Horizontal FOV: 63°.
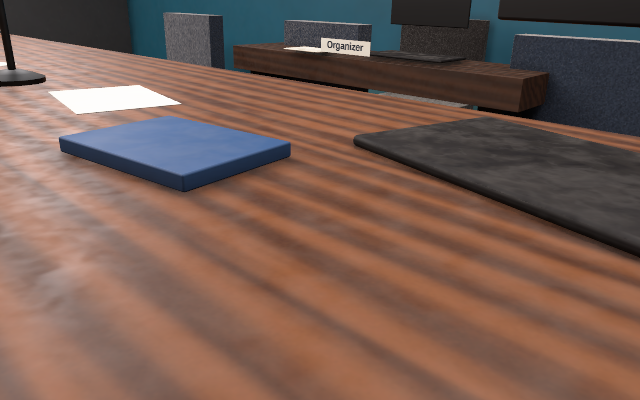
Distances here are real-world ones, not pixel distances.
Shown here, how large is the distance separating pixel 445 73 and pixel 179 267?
5.870 ft

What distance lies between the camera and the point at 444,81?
6.663 feet

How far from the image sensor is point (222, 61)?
3448mm

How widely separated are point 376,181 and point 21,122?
0.634 meters

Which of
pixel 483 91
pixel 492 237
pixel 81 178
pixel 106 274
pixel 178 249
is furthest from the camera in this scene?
pixel 483 91

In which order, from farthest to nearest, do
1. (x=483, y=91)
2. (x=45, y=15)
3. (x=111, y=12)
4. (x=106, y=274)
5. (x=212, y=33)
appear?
1. (x=111, y=12)
2. (x=45, y=15)
3. (x=212, y=33)
4. (x=483, y=91)
5. (x=106, y=274)

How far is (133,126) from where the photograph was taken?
78.0 centimetres

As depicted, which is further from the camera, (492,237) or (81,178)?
(81,178)

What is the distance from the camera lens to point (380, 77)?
2.228 metres

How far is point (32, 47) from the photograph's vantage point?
2.066 m

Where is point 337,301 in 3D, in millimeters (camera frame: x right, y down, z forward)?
(13, 74, 382)

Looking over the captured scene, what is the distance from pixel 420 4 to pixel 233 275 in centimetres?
218.9

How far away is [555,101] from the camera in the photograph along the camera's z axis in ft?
6.597

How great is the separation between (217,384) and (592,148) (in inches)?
25.47

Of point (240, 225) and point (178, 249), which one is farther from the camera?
point (240, 225)

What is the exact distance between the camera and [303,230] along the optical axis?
0.498 m

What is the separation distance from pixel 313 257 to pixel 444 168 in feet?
0.861

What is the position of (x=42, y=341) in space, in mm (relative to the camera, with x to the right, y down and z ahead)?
(-176, 90, 331)

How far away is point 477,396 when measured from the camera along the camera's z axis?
0.963 feet

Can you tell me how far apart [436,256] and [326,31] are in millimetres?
2408

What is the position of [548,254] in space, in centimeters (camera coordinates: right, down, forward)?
(20.2, 4.8, 46.2)

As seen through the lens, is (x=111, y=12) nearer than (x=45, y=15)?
No

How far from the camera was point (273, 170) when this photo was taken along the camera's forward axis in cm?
66.8
